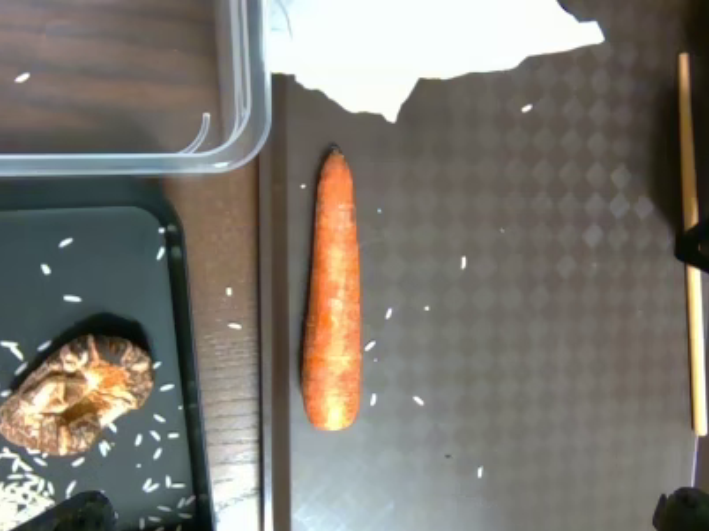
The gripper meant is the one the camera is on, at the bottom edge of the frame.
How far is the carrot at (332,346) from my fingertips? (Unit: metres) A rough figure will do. 0.19 metres in a straight line.
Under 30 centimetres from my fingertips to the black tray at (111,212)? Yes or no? yes
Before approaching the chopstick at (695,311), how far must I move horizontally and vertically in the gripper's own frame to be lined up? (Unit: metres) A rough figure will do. It's 0.20 metres right and 0.09 metres down.
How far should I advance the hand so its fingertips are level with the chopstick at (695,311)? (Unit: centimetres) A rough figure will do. 26 centimetres in the pointing direction.
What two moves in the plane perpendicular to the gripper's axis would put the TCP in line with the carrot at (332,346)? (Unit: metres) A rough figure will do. Shift 0.03 metres left and 0.06 metres down.
